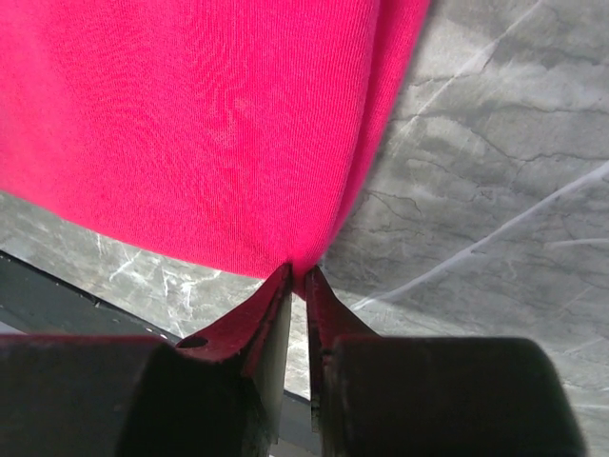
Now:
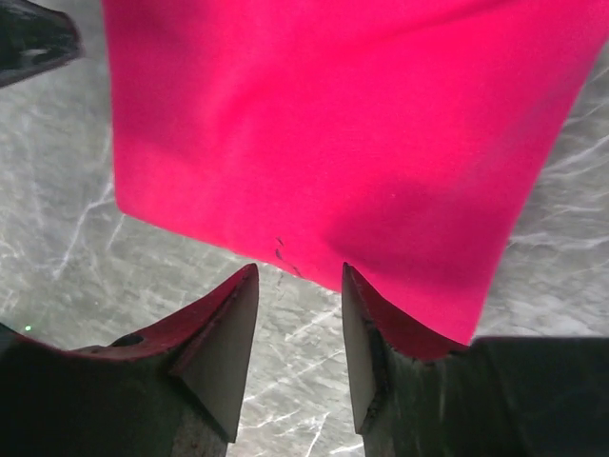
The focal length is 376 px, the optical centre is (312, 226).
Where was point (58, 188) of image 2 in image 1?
out of view
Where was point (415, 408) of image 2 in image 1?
on the gripper
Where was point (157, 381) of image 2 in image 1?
on the gripper
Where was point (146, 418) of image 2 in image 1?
on the gripper
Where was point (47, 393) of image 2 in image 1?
on the gripper
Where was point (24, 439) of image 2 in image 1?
on the gripper
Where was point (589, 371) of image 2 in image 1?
on the gripper
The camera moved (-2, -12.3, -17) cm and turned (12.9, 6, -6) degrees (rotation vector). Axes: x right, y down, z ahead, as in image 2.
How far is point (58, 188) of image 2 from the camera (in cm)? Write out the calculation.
In image 1: out of view, so can't triangulate
Depth by eye: about 29.4 cm
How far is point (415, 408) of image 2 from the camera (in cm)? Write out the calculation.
In image 1: it moves with the camera, so can't triangulate
Depth by eye: about 5.3 cm
